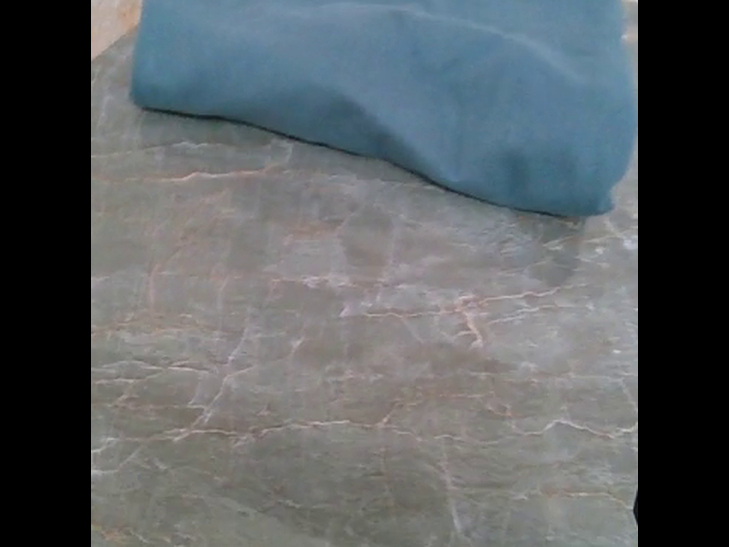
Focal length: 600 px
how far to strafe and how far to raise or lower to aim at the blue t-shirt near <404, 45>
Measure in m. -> Go 0.025 metres to the right and 0.046 metres up.
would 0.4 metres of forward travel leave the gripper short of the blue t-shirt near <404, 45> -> nope
